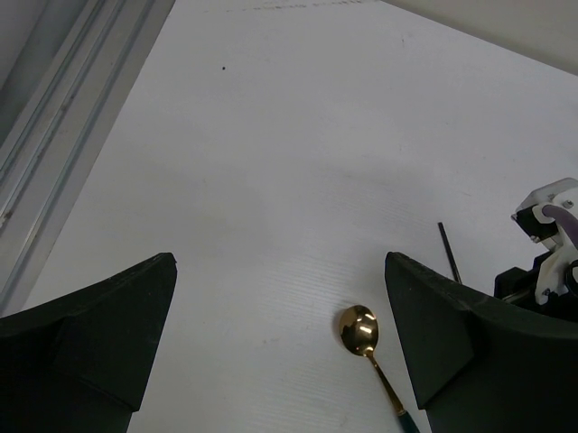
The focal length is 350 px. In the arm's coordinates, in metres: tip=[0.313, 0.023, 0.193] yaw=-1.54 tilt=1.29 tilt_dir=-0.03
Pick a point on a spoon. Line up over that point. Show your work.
Spoon: pixel (358, 322)
Where the gripper would land: (240, 317)
Offset right in the image ≈ 0.104 m
Offset up in the image ≈ -0.004 m
Image right, in the arm's axes = (cos(yaw), sin(yaw)) = (cos(-1.54), sin(-1.54)) = (0.031, -1.000)
Image up, in the arm's axes = (-sin(yaw), cos(yaw)) = (1.000, 0.031)
Move = offset right × image right + offset up × image up = 0.104 × (0.031, -1.000) + (-0.004) × (1.000, 0.031) = (-0.001, -0.104) m
Target = tip + move = (0.313, 0.023) + (-0.001, -0.104) = (0.312, -0.081) m
Distance to move = √((-0.001)² + (-0.104)²) = 0.104 m
Lined up to begin with (within 0.02 m)? 0.104 ≥ 0.02, so no
